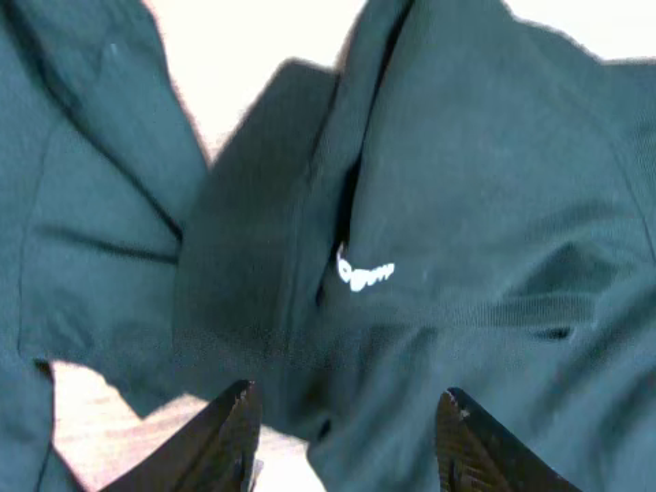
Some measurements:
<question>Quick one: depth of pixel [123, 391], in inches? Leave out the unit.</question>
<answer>9.8</answer>
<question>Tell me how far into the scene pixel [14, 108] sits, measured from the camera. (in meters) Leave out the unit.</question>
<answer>0.216</answer>
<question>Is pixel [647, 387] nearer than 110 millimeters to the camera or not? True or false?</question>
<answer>False</answer>
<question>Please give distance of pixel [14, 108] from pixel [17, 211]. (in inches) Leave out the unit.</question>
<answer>2.0</answer>
